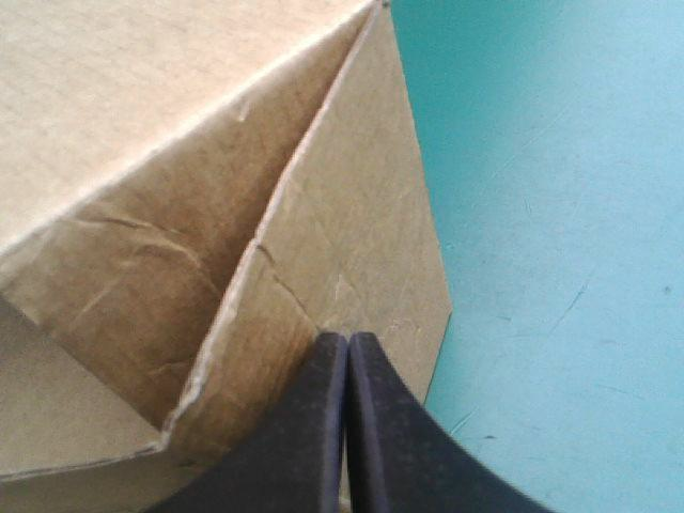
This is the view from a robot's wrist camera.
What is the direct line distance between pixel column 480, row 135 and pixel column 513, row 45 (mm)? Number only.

77

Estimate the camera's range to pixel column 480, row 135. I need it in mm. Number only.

321

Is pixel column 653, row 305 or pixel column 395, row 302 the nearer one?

pixel column 395, row 302

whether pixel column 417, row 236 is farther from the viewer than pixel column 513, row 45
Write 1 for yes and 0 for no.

0

